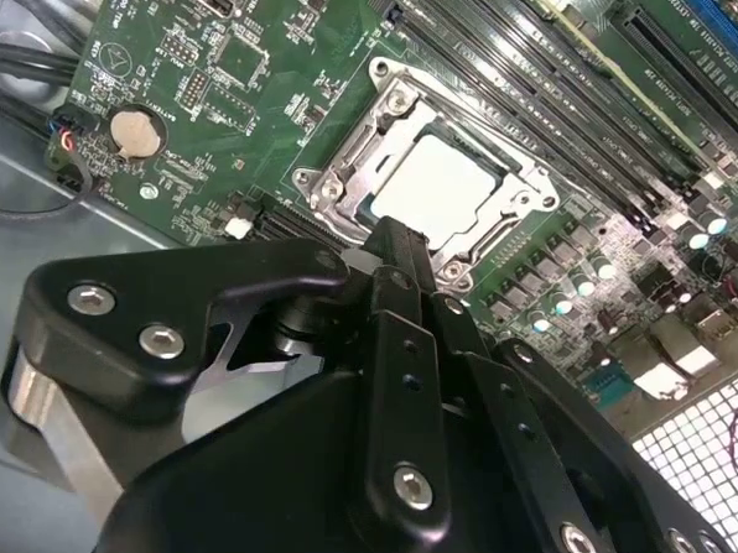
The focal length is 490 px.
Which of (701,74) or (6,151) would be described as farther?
(6,151)

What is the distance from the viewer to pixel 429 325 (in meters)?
0.118

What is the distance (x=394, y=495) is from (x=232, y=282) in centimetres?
4.8

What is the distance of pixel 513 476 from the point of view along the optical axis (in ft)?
0.240

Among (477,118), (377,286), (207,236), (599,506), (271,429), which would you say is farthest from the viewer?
(207,236)

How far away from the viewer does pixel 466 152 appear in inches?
8.10

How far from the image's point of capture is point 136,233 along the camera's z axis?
0.741 feet

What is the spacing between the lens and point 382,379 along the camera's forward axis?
8.0 centimetres

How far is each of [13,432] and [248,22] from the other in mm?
161

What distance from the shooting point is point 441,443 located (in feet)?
0.239

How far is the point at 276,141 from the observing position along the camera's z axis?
0.208 m

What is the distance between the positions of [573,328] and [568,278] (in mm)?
34

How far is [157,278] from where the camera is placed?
81 millimetres

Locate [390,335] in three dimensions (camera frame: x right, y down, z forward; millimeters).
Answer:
(4, 11, 93)

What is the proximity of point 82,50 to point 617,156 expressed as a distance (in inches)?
9.01

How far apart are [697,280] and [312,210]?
19.4 cm

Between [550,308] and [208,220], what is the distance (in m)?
0.177

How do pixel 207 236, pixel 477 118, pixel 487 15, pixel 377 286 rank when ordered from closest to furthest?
pixel 377 286 < pixel 487 15 < pixel 477 118 < pixel 207 236

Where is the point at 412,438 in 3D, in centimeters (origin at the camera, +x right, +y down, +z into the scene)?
(0.6, 2.3, 7.1)

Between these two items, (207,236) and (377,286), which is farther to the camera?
(207,236)

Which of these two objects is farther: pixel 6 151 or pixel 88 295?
pixel 6 151

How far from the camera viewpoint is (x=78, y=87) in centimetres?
19.6

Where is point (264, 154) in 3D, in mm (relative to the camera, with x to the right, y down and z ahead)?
(-45, -53, 211)
